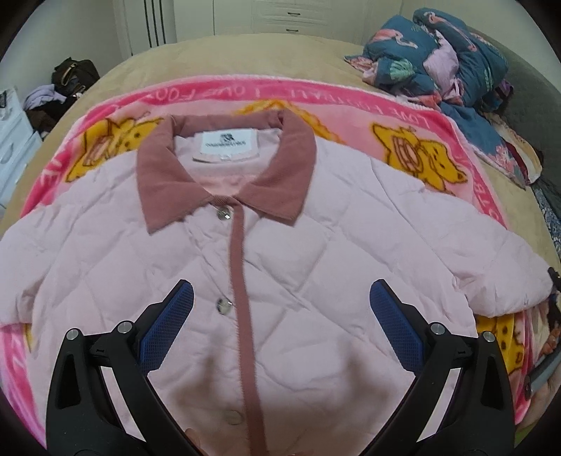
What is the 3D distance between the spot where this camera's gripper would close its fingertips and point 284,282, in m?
0.06

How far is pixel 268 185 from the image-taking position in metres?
0.23

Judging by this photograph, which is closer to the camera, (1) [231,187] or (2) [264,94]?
(1) [231,187]

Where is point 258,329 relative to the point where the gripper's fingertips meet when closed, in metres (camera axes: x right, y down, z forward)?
(-0.017, 0.053, 0.032)

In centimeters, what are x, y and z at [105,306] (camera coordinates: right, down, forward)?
(-17.1, 8.2, 14.7)

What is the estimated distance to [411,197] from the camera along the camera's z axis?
0.24m

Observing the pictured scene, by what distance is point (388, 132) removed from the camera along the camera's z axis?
0.36 meters

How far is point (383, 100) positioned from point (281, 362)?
599 millimetres

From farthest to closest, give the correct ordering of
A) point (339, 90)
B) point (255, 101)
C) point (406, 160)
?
point (339, 90), point (255, 101), point (406, 160)

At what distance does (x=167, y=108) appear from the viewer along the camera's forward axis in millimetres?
354

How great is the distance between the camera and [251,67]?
0.55 meters

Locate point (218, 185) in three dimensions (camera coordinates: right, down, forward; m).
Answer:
(-0.070, -0.043, 0.234)

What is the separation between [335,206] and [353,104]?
33.4 centimetres

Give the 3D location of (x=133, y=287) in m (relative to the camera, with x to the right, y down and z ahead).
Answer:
(-0.139, 0.061, 0.164)

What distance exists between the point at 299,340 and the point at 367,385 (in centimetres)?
7.6

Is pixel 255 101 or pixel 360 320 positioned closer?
pixel 360 320

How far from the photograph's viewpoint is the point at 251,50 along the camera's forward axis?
0.68 m

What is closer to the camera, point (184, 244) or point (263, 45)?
point (184, 244)

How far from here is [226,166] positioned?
25.1 cm

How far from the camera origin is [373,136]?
350 mm

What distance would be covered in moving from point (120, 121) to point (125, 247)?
0.32 meters

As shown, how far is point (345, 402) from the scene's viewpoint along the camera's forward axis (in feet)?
0.42

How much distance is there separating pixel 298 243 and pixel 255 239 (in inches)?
1.62

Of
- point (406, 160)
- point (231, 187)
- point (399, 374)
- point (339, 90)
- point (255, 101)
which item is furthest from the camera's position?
point (339, 90)

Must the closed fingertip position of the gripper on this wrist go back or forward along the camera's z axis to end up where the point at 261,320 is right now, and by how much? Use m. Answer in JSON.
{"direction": "forward", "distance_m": 0.036}

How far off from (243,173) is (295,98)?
10.23 inches

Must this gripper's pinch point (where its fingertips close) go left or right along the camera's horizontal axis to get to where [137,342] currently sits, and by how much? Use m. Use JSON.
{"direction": "left", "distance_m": 0.052}
